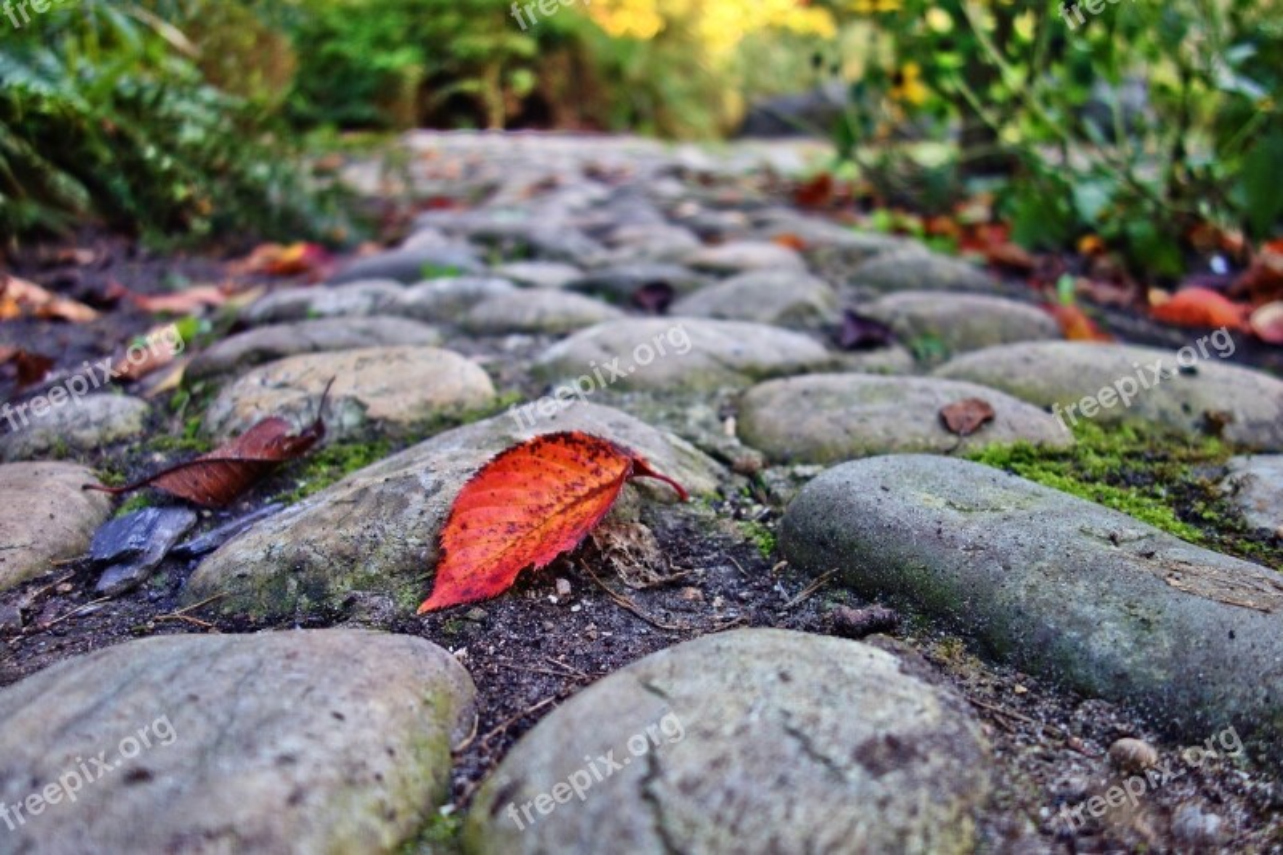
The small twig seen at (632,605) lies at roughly 16.2 inches from the camera.
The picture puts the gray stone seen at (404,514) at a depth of 16.7 inches.
